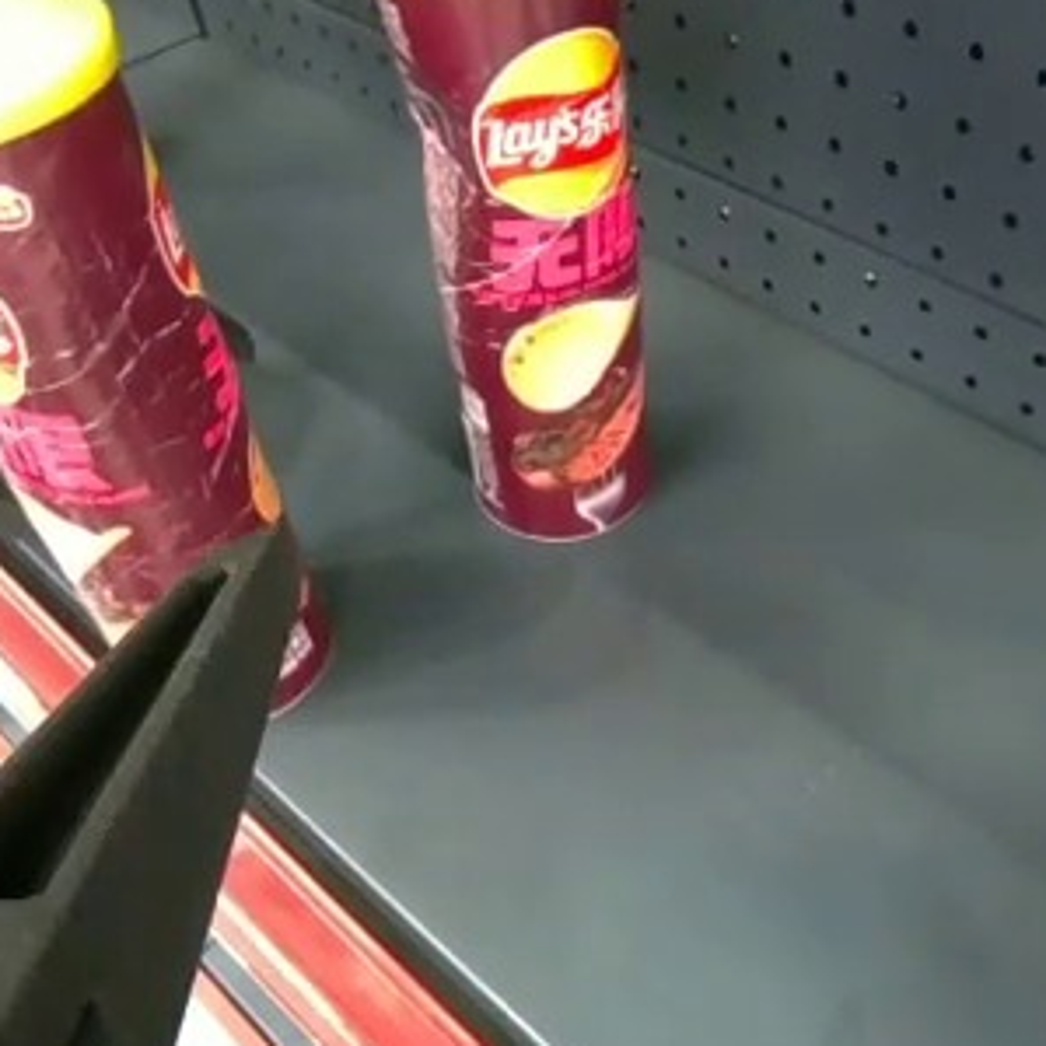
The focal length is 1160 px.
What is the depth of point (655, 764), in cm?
34.7
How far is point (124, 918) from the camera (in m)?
0.081
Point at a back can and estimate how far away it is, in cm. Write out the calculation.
Pixel: (543, 260)
Endpoints: (437, 261), (639, 249)
Span in the image = √((639 − 437)² + (261 − 249)²) = 202 px
True span ≈ 5.8 cm
Distance = focal length × true span ÷ span in the image = 1160 × 5.8 ÷ 202 = 33.3 cm
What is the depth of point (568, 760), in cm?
34.9
